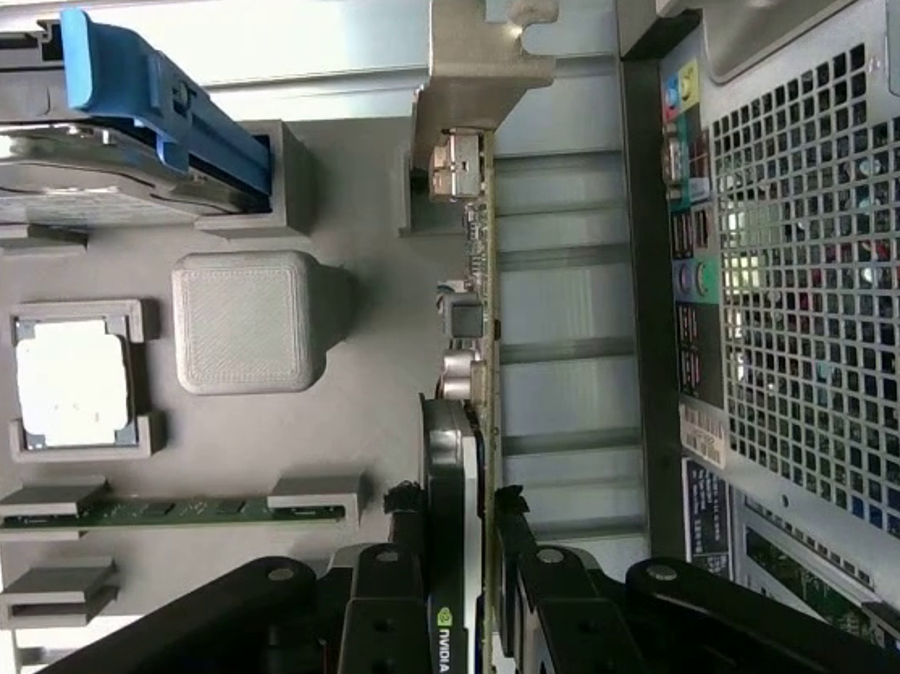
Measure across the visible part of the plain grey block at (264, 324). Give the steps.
Physical span ≈ 2.9 cm
Edges: (262, 250), (267, 392)
Apparent span = √((267 - 262)² + (392 - 250)²) = 142 px
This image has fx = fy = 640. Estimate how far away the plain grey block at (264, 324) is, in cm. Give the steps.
Depth = focal length · physical span / apparent span = 640 · 2.9 / 142 = 13.1 cm
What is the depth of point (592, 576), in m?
0.107
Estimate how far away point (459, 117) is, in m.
0.138
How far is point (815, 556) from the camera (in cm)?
18.2
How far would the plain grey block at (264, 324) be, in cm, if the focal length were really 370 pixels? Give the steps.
Depth = focal length · physical span / apparent span = 370 · 2.9 / 142 = 7.6 cm
